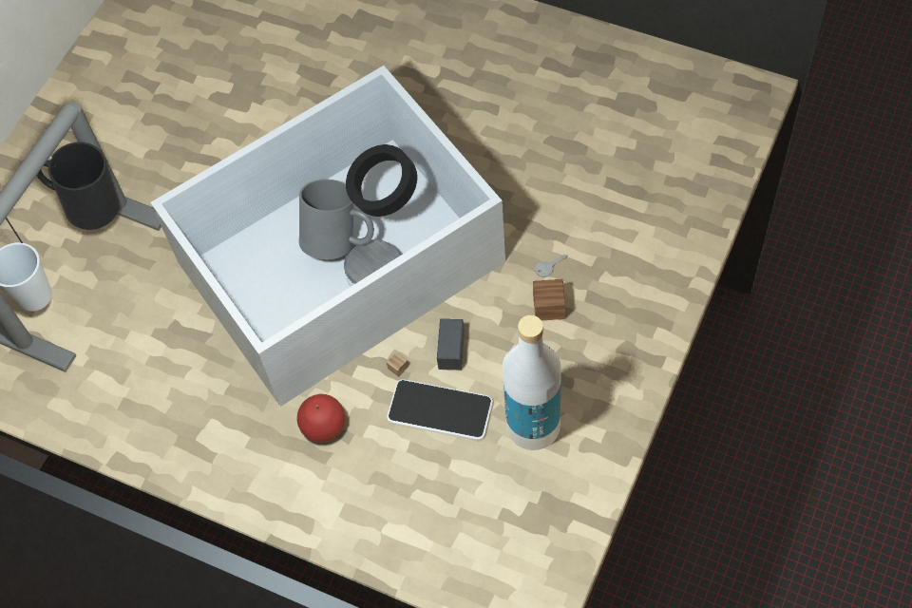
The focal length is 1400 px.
### Which is nearest the camera out of the surface at column 807, row 569 and the block at column 450, row 344?
the block at column 450, row 344

### Camera-to-cube at column 397, row 364 range? Round it.
about 7 feet

### depth from camera for the key at column 547, row 267
Round it.
about 7 feet

### Of the two, the surface at column 814, row 170 and the surface at column 358, row 244, which is closest to the camera?
the surface at column 358, row 244

